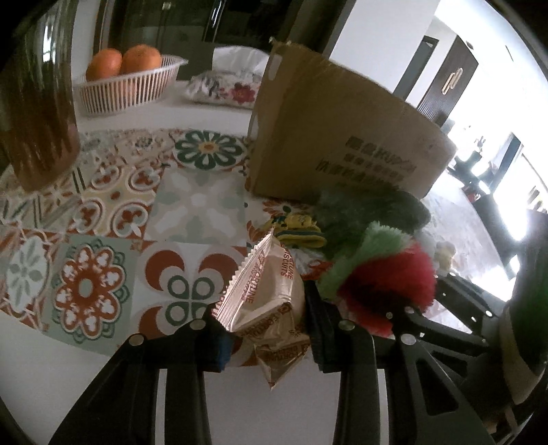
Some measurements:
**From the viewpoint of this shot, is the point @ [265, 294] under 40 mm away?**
No.

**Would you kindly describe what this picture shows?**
The picture shows a black gripper at a shiny wrapped item on a table with a patterned tile-style covering, with a cardboard box, a red and green plush-like object and a basket of orange fruit nearby.

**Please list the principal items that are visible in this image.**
The visible items include a shiny wrapped item, a cardboard box, a red and green plush-like object, a white basket holding orange fruit, a patterned table covering and black gripper parts.

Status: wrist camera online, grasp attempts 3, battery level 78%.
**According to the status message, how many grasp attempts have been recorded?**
The status message records 3 grasp attempts.

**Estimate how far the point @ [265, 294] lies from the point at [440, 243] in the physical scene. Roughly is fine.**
Roughly 215 mm.

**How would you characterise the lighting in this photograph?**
The lighting is uneven, with a bright, washed-out area on the right and darker tones around the gripper.

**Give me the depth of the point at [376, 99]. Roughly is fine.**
Roughly 131 mm.

